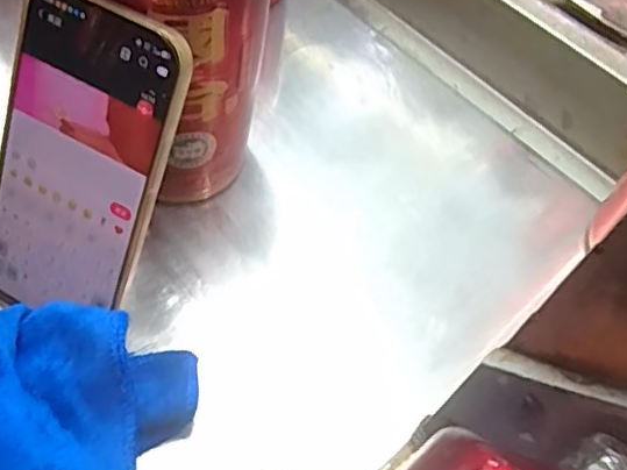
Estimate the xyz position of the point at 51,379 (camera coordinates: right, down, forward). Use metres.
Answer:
(-0.113, 0.063, 0.289)

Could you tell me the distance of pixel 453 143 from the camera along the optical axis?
0.431 metres

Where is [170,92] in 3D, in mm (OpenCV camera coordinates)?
(-56, -56, 260)

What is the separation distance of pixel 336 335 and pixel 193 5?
178 mm

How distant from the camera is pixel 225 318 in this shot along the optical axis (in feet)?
1.158

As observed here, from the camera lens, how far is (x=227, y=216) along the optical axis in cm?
38.4

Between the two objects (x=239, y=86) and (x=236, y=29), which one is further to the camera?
(x=239, y=86)

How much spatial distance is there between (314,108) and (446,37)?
12.6cm

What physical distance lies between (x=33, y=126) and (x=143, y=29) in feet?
0.242

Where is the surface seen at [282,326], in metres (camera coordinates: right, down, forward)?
(-0.016, 0.047, 0.352)

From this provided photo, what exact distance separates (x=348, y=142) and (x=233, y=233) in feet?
0.318

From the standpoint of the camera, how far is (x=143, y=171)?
277mm

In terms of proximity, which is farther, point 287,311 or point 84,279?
point 287,311

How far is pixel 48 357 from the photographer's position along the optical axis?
0.292 m

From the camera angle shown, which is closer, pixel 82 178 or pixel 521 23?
pixel 82 178

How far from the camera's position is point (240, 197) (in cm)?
39.2

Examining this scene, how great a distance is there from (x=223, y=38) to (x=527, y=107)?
27.4 cm

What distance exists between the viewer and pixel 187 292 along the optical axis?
13.99 inches

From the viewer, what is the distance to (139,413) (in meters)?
0.295

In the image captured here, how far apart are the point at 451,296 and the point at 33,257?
0.214 meters

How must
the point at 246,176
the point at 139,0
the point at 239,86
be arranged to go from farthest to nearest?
the point at 246,176
the point at 239,86
the point at 139,0

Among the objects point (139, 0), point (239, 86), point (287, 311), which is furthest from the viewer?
point (287, 311)

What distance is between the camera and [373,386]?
339 millimetres
